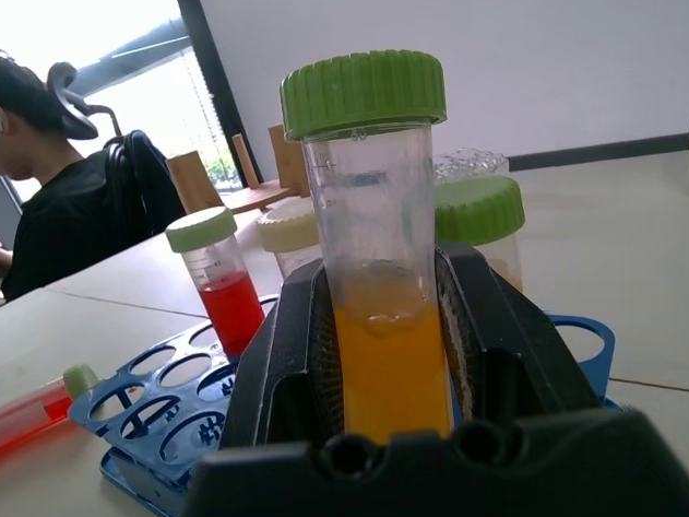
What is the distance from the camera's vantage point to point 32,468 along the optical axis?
0.882 feet

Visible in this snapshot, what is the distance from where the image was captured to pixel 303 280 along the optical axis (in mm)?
92

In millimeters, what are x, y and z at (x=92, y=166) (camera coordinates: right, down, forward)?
(-634, -231, 1063)

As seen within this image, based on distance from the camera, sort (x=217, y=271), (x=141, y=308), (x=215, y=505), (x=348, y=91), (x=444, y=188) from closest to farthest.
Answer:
(x=215, y=505) → (x=348, y=91) → (x=444, y=188) → (x=217, y=271) → (x=141, y=308)

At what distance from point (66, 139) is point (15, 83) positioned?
15.2 cm

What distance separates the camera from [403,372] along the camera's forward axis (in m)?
0.096

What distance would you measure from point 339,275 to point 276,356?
28 mm

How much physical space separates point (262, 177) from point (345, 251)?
0.870 metres

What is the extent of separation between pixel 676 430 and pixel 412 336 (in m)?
0.146

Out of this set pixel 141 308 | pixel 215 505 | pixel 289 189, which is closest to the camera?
pixel 215 505

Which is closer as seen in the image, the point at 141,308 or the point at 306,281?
the point at 306,281

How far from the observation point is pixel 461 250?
0.307 ft

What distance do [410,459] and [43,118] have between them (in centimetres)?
124.8

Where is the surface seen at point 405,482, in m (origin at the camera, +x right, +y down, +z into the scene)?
(0.007, 0.027, 0.051)

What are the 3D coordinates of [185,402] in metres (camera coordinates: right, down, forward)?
(-0.071, 0.064, 0.189)

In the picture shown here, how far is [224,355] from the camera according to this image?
0.234m

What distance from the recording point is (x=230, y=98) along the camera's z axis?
41.06 inches

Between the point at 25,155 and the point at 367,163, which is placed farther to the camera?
the point at 25,155

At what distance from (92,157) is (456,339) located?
4.061ft

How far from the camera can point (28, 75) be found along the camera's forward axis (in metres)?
0.979

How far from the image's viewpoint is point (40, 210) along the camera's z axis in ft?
3.231

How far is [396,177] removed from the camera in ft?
0.274

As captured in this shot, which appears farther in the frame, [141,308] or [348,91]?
[141,308]
